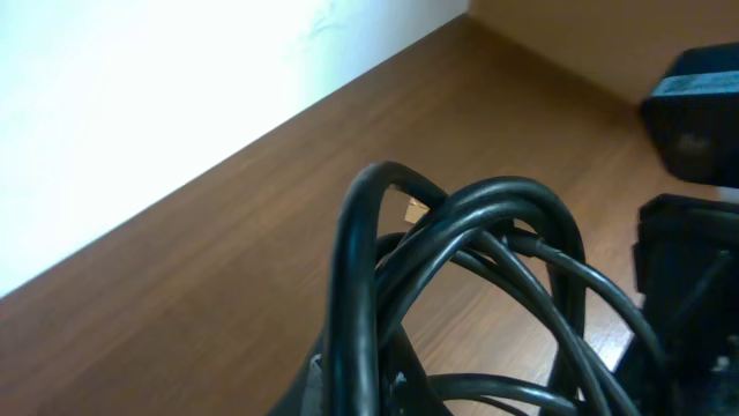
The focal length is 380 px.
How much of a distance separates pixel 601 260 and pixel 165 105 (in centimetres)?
62.3

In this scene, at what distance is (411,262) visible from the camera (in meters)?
0.09

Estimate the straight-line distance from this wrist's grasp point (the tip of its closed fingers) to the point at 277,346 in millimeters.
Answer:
388

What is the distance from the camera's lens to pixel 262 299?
47.3cm

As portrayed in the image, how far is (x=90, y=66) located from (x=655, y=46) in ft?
2.77

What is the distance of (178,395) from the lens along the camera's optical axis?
40.8 cm

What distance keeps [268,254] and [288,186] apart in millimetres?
115

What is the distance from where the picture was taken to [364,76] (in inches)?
28.37

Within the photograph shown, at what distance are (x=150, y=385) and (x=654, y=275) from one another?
475 millimetres

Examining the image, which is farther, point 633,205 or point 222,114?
point 633,205

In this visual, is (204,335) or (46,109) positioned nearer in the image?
(46,109)

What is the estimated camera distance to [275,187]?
0.57m

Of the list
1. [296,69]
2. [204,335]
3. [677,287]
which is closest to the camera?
[677,287]

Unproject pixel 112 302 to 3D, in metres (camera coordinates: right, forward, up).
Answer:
(-0.318, 0.457, -0.115)

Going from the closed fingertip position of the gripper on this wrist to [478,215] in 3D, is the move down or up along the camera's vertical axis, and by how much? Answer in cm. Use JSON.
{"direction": "up", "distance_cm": 3.2}

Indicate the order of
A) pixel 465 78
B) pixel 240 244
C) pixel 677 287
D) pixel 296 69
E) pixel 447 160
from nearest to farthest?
pixel 677 287 < pixel 240 244 < pixel 296 69 < pixel 447 160 < pixel 465 78

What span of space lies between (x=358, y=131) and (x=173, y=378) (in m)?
0.44

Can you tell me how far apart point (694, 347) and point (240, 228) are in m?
0.49

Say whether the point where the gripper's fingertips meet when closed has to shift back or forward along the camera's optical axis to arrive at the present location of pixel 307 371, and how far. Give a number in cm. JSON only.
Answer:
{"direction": "back", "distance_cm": 2.8}

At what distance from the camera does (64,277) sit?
469 mm

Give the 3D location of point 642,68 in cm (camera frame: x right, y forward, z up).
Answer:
(50.4, 68.7, 25.9)

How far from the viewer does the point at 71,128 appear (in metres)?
0.39

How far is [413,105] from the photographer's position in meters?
0.69

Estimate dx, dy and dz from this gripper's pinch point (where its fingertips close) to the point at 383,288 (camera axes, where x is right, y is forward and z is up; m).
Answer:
(0.004, -0.009, 0.015)

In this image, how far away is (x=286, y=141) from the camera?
61.8cm

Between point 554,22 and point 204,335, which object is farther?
point 554,22

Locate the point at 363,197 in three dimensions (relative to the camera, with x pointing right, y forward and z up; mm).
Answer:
(-1, 76, 2)
